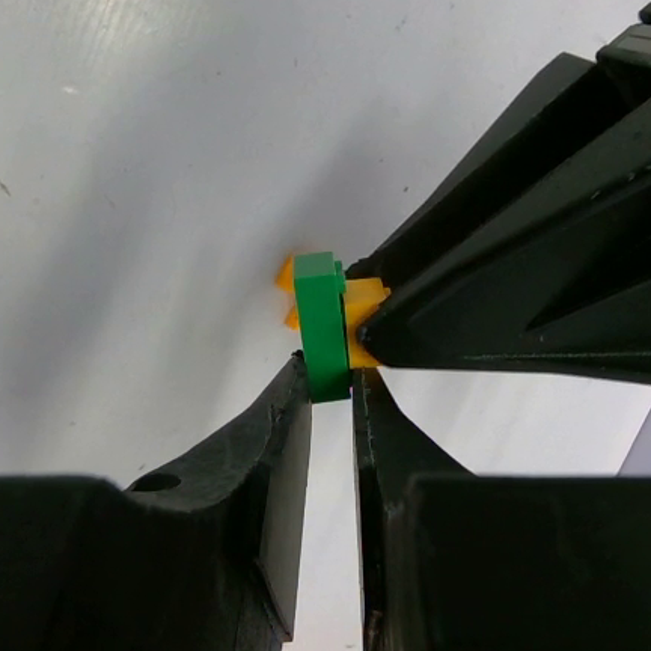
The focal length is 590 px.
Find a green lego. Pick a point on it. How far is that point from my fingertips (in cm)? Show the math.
Where the fingertips would meet: at (331, 370), depth ≈ 14.9 cm
Green lego: at (318, 276), depth ≈ 12.8 cm
Forward = object depth - fingertip depth = 12.8 - 14.9 = -2.1 cm
Right of the fingertips ≈ -0.2 cm
Down from the fingertips ≈ -2.3 cm
Distance = sqrt(forward^2 + right^2 + down^2) = sqrt((-2.1)^2 + (-0.2)^2 + (-2.3)^2) = 3.1 cm
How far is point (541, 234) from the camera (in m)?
0.11
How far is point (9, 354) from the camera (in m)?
0.22
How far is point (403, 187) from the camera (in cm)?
29.7
